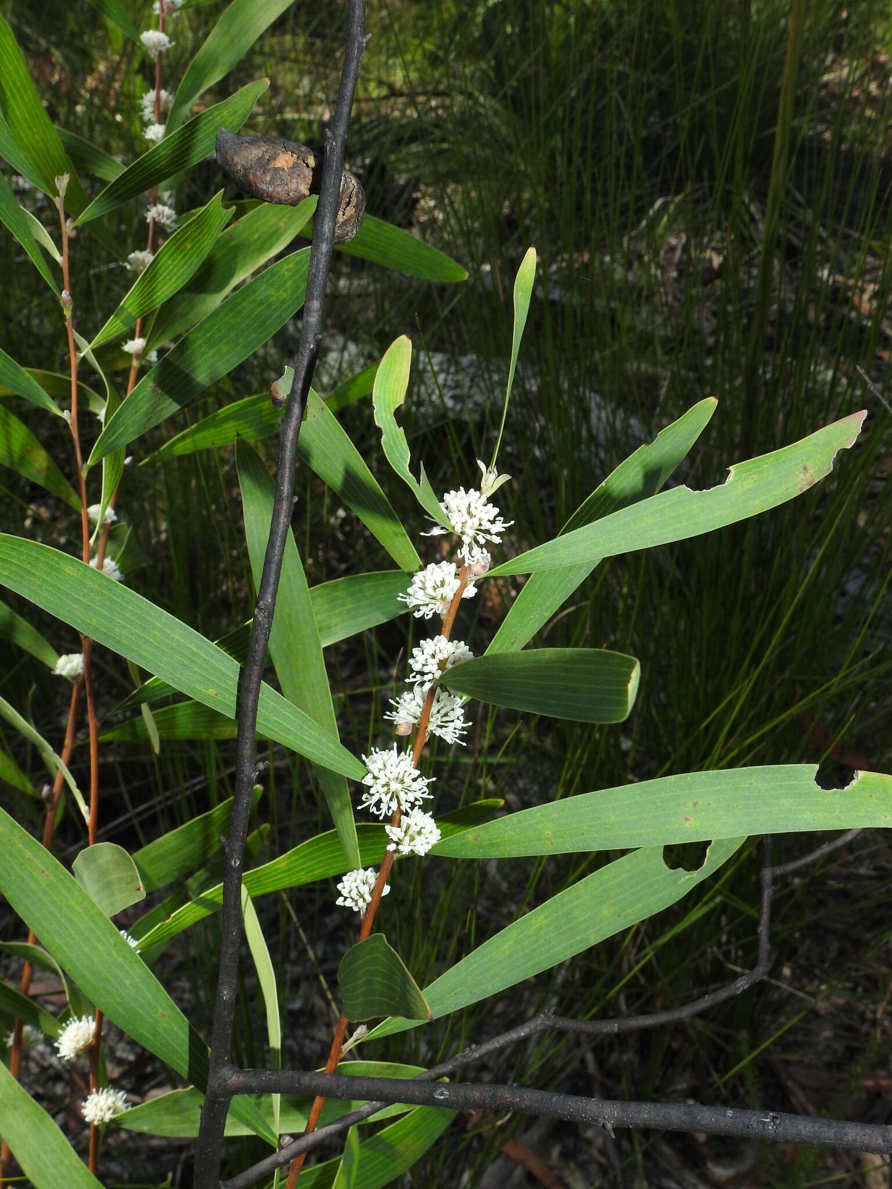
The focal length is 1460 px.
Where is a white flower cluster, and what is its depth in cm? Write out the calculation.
Position in the image: (475, 518)
Opposite edges: (470, 565), (481, 463)
Apparent size = √((481 - 470)² + (565 - 463)²) = 103 px
Actual size ≈ 2.0 cm
Depth = focal length · actual size / apparent size = 1460 · 2.0 / 103 = 28.3 cm
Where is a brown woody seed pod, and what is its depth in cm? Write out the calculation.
Position in the image: (287, 176)
Opposite edges: (216, 141), (364, 213)
Apparent size = √((364 - 216)² + (213 - 141)²) = 165 px
Actual size ≈ 2.8 cm
Depth = focal length · actual size / apparent size = 1460 · 2.8 / 165 = 24.8 cm
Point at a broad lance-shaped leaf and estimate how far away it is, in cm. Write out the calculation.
Position in the image: (292, 631)
Opposite edges: (243, 442), (357, 863)
Apparent size = √((357 - 243)² + (863 - 442)²) = 436 px
Actual size ≈ 8.7 cm
Depth = focal length · actual size / apparent size = 1460 · 8.7 / 436 = 29.1 cm
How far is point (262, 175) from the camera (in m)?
0.251
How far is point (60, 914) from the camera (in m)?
0.299
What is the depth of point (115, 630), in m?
0.278
